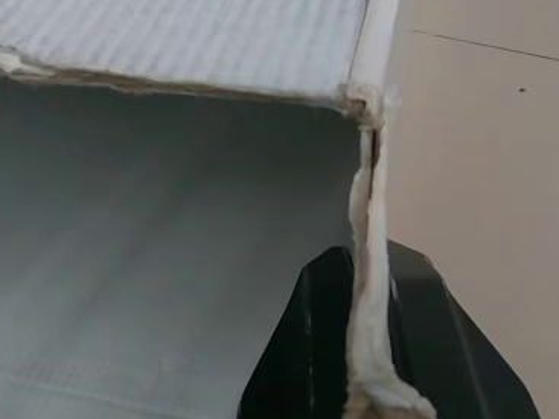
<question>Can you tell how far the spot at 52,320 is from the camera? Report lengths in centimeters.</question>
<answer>13.8 centimeters</answer>
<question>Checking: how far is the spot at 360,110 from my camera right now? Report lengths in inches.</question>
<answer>2.6 inches</answer>
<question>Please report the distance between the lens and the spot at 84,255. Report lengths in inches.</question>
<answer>5.9 inches</answer>
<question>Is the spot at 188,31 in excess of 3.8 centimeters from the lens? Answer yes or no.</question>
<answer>Yes</answer>
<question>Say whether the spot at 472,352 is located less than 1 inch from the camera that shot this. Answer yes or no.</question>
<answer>No</answer>
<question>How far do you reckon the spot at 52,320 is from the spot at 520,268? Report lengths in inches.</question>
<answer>4.3 inches</answer>
